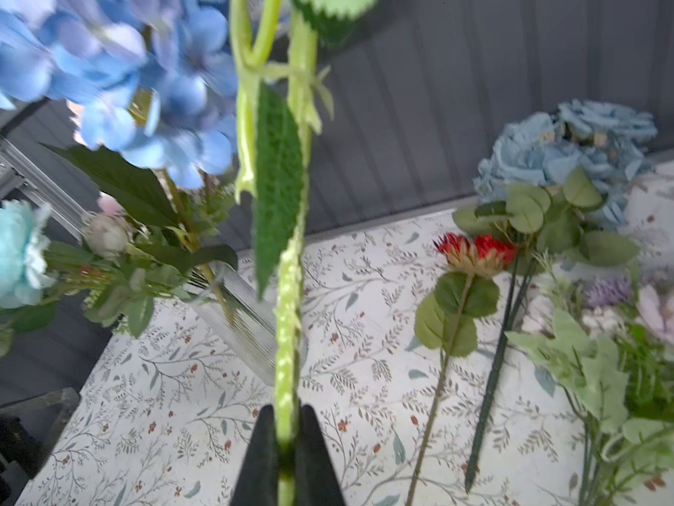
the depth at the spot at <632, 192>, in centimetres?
Approx. 45.9 cm.

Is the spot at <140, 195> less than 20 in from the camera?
Yes.

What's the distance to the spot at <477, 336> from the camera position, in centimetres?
Approx. 42.9 cm.

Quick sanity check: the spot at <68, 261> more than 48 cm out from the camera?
No.

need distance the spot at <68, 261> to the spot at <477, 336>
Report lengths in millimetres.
Approx. 433 mm.

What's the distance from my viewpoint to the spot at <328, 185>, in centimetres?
Approx. 61.2 cm.

